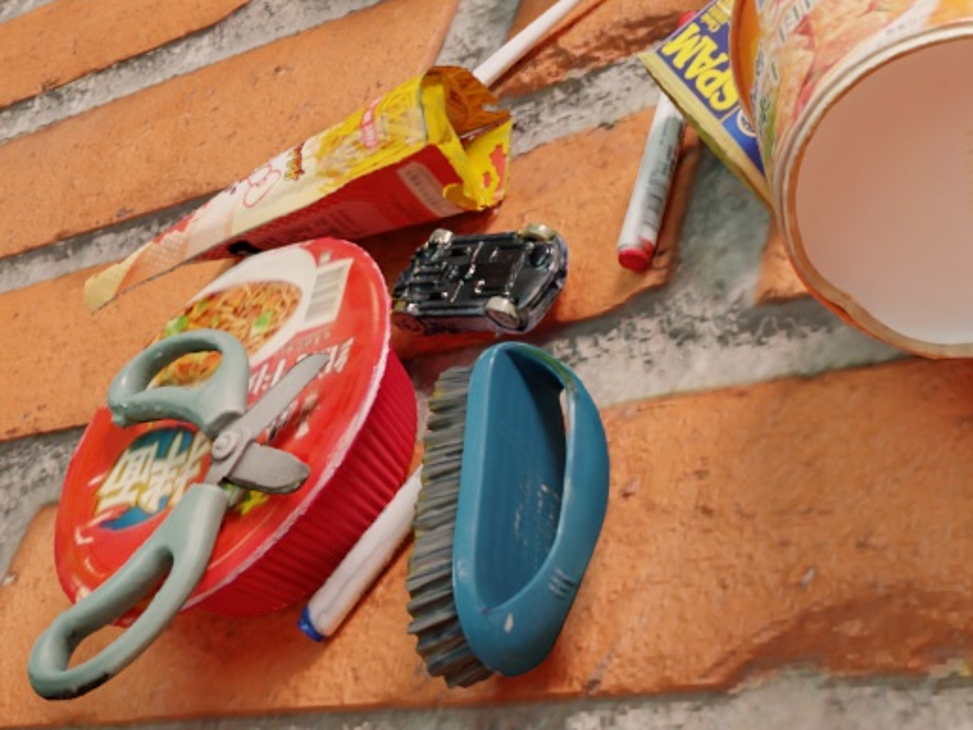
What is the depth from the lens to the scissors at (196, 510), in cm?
72.1
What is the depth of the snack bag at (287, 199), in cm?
87.2
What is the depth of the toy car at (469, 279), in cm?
78.1
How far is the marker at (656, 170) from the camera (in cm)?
78.7
